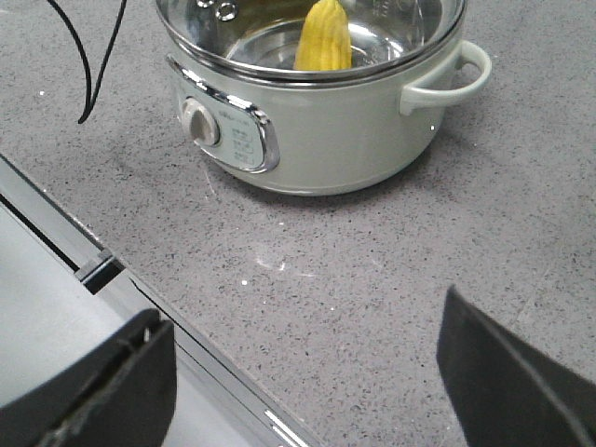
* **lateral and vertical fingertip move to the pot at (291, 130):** Left by 8 millimeters; up by 11 millimeters.
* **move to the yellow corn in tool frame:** Right by 19 millimeters; up by 66 millimeters; forward by 317 millimeters.
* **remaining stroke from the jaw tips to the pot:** 226 millimeters.
